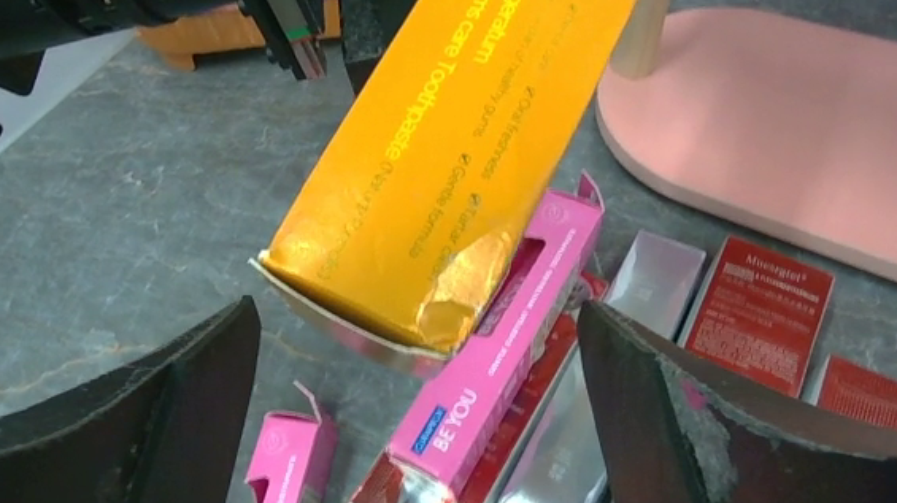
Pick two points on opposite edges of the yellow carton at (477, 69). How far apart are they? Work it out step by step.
True size: about 3.8 cm
Opposite edges: (405, 24), (573, 129)
Size in the image = sqrt((573 - 405)^2 + (129 - 24)^2) = 198 px
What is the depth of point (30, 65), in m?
0.228
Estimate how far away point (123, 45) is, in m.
0.578
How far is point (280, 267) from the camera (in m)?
0.104
